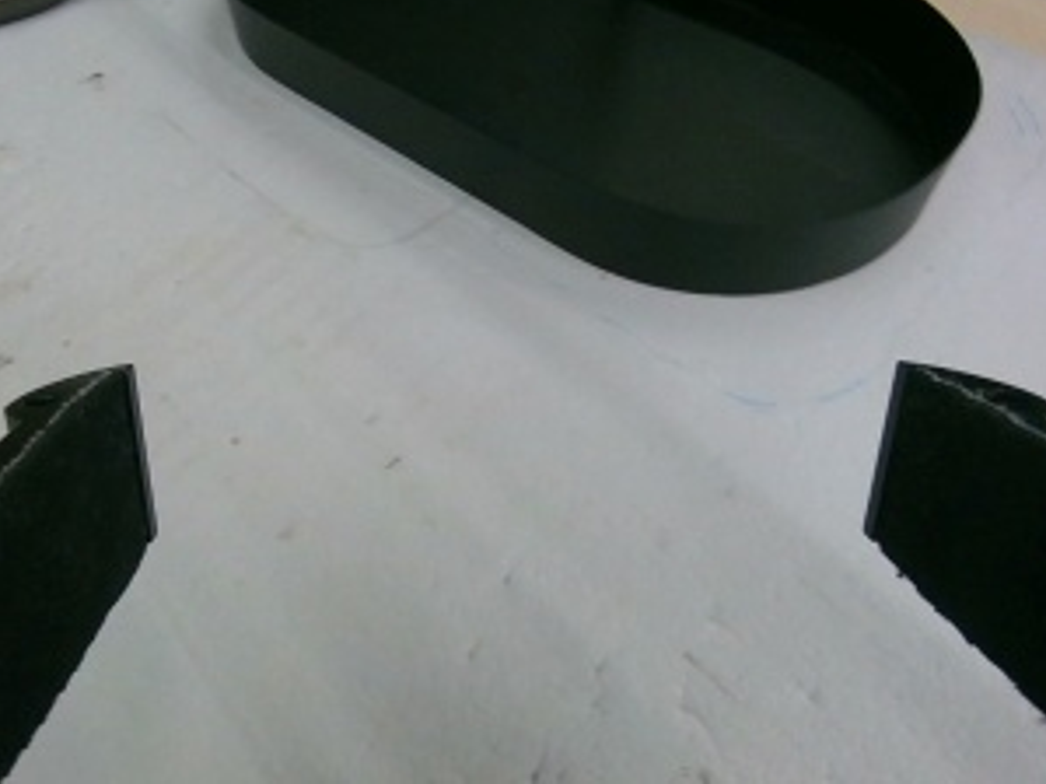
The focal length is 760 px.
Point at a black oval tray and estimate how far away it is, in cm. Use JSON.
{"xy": [697, 106], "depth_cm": 27.3}
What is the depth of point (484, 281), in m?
0.23
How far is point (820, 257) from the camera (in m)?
0.21
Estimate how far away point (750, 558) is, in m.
0.18
